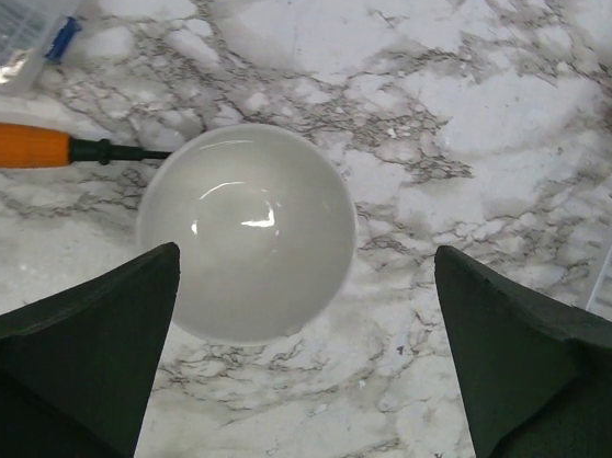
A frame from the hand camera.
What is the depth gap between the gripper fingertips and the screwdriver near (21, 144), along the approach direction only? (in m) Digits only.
0.101
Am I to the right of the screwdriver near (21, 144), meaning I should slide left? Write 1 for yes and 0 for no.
1
